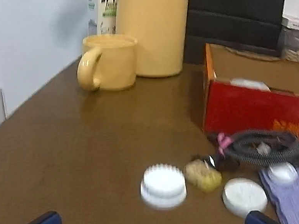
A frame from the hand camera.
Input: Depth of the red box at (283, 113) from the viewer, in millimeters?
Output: Looks like 329 mm.
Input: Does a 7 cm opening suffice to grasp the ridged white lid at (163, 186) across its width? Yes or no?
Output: Yes.
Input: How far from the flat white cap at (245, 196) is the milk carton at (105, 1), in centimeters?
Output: Around 49.5 cm.
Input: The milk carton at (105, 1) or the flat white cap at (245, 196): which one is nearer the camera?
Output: The flat white cap is closer to the camera.
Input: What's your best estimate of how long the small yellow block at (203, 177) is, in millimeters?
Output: Looks like 39 mm.
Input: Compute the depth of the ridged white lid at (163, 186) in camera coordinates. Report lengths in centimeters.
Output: Its depth is about 24.6 cm.
